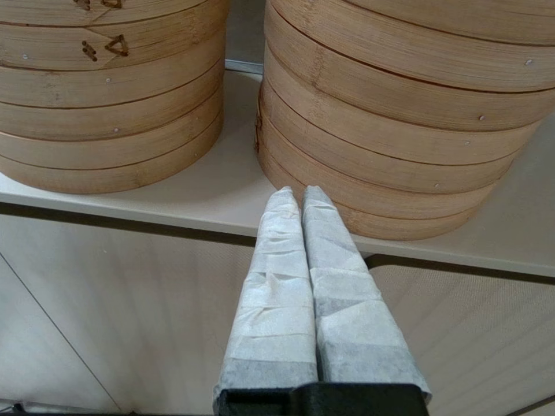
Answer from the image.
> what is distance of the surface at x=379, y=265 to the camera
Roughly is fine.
34 cm.
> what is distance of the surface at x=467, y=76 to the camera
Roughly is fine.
21 cm.
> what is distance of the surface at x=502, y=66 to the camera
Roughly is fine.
21 cm.
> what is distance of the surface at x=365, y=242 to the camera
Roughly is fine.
32 cm.
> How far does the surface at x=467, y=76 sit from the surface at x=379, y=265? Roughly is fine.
18 cm.
